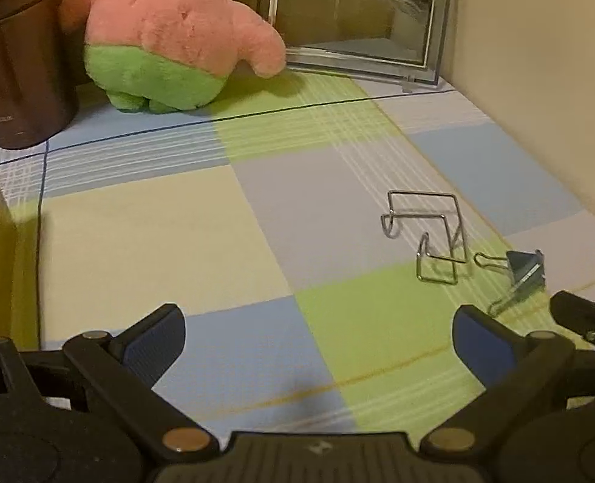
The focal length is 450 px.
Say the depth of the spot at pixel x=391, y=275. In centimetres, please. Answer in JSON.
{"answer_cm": 31.1}
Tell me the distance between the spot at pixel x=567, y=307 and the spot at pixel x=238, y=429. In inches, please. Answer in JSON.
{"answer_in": 7.3}
